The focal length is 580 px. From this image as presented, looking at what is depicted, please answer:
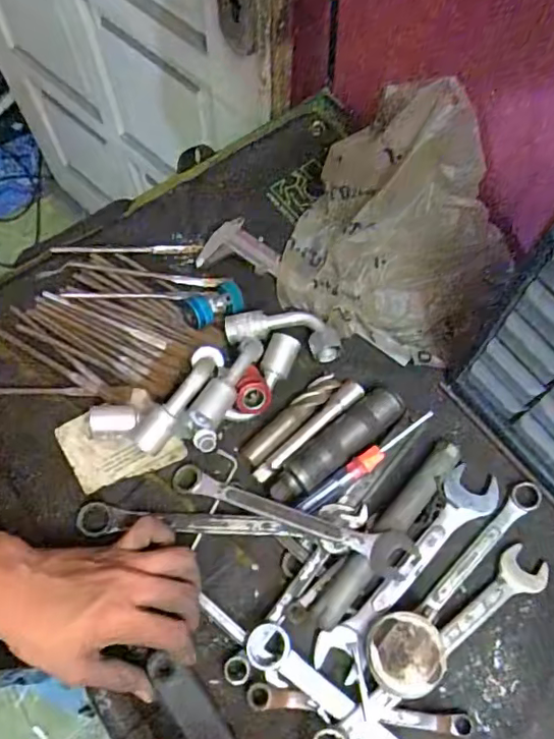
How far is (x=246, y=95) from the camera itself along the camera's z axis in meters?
0.654

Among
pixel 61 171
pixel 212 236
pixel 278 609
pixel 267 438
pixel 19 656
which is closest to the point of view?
pixel 19 656

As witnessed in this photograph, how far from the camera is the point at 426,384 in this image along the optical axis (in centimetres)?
51.6

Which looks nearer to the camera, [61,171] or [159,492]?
[159,492]

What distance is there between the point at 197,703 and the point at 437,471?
9.95 inches

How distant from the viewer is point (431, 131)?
467mm

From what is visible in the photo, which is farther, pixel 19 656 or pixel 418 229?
pixel 418 229

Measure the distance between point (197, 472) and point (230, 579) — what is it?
3.49 inches

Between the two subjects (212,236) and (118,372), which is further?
(212,236)

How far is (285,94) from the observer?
0.635 m

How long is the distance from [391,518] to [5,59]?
1.194m

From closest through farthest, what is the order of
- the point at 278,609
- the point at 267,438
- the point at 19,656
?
1. the point at 19,656
2. the point at 278,609
3. the point at 267,438

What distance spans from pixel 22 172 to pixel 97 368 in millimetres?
1208

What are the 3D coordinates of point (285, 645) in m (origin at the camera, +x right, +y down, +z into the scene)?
(0.006, 0.203, 0.425)

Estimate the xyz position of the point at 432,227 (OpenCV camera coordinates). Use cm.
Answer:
(14.1, -12.9, 52.7)

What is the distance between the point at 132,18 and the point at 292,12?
266 millimetres

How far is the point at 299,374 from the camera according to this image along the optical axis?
1.752 ft

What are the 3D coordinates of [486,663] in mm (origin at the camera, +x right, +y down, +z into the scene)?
(156, 220, 433)

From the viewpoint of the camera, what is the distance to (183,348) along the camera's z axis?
519 mm

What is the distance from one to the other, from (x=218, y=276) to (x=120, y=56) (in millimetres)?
462

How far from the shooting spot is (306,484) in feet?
1.533

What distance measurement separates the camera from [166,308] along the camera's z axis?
1.766ft

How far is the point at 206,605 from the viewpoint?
0.446 m
